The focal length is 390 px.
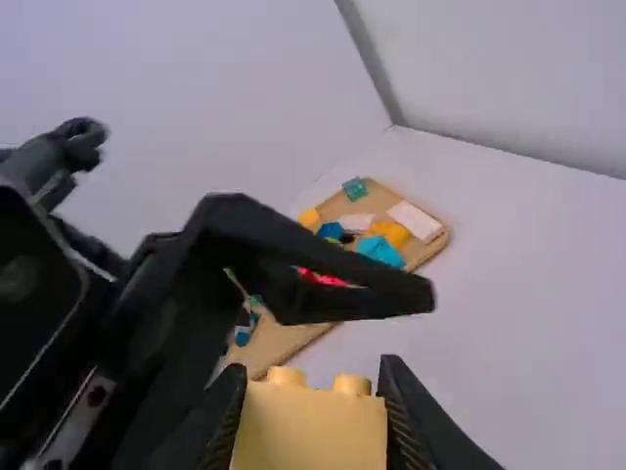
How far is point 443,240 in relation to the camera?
450 mm

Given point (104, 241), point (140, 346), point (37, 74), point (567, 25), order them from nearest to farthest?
point (140, 346), point (567, 25), point (37, 74), point (104, 241)

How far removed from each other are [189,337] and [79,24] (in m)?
0.660

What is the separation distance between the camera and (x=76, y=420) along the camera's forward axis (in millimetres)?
105

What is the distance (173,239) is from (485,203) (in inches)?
17.04

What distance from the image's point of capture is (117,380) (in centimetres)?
11.4

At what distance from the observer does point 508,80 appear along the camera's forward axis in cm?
48.4

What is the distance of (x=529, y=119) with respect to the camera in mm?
493

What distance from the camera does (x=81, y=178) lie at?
2.184 ft

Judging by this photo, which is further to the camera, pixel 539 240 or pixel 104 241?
pixel 104 241

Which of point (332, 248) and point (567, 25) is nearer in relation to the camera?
point (332, 248)

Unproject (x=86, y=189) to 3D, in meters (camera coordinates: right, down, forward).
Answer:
(-0.404, -0.089, 0.675)

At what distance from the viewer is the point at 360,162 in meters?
0.758

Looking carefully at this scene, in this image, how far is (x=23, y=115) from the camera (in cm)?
60.6

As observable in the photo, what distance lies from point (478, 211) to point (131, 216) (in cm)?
59.8

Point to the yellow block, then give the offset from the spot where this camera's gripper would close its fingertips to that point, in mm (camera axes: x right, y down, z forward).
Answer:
(308,430), offset (-2, 6, -14)

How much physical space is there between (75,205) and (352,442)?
747mm

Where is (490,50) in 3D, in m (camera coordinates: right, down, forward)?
(0.222, -0.238, 0.478)
